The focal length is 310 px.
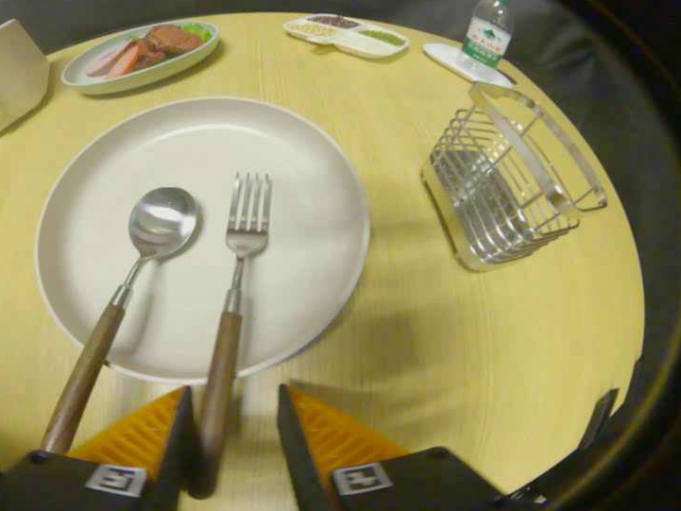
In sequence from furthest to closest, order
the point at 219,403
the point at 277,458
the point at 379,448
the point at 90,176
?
the point at 90,176
the point at 277,458
the point at 219,403
the point at 379,448

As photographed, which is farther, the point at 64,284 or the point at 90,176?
the point at 90,176

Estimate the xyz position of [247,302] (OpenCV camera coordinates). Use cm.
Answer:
(-4.9, 2.9, 15.9)

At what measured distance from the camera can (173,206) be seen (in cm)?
16.5

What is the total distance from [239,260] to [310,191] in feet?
0.228

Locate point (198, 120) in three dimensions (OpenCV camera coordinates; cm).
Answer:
(-9.7, -12.0, 19.5)

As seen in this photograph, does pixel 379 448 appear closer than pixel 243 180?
Yes

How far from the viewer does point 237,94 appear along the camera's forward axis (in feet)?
0.798

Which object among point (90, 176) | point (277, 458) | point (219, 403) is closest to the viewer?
point (219, 403)

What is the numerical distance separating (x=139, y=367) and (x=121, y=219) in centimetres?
11.1

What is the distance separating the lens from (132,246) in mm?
157

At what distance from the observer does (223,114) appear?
196 millimetres

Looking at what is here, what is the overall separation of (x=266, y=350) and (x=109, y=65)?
15.77 inches

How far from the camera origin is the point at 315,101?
0.841ft

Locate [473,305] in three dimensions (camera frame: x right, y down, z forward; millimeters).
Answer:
(96, 37, 201)

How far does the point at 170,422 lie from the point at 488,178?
221 mm

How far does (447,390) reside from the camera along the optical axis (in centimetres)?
17.2

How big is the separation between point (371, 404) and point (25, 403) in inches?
8.78

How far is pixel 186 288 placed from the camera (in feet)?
0.512

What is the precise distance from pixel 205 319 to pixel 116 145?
161 millimetres

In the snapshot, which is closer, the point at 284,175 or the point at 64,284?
the point at 64,284

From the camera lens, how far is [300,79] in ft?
0.892

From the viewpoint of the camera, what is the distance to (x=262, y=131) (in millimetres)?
203
